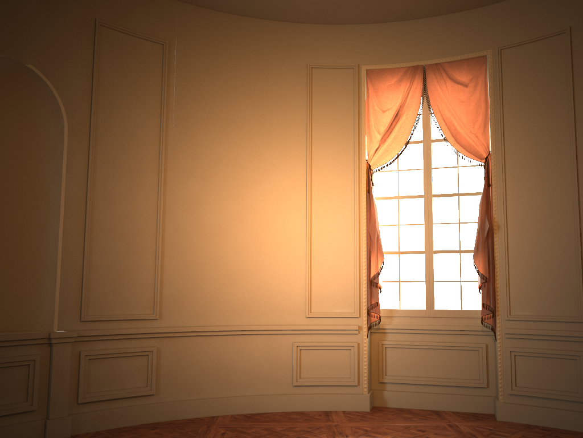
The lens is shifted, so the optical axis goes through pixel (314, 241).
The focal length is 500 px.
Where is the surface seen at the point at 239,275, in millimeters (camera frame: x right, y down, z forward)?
(-790, 349, 5289)

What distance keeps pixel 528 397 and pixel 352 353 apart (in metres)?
1.76

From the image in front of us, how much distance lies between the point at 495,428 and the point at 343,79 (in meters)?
3.92

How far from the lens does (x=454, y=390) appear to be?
210 inches

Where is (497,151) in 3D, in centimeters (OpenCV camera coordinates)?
(187, -93, 517)

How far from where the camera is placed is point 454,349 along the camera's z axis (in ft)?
17.6

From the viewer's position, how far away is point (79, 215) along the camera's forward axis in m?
4.53

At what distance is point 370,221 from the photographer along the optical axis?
5.39 meters

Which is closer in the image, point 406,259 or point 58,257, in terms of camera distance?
point 58,257

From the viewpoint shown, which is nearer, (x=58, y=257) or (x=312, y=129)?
(x=58, y=257)

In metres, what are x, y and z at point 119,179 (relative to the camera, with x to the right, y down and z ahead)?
(-1.85, -0.59, 4.80)

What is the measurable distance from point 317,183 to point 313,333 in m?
1.62

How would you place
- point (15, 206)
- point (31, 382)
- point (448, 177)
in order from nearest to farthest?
point (31, 382) < point (15, 206) < point (448, 177)

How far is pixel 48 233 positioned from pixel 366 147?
330 cm

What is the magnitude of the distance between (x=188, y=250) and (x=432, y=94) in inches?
122

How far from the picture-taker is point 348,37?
5726mm

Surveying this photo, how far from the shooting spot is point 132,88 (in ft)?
16.2

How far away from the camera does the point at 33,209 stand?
452 centimetres

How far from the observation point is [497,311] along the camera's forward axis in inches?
198

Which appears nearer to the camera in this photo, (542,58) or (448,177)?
(542,58)

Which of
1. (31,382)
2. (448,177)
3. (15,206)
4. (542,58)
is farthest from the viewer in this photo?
(448,177)

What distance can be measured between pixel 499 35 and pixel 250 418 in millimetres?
4655

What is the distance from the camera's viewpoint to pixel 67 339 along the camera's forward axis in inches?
170
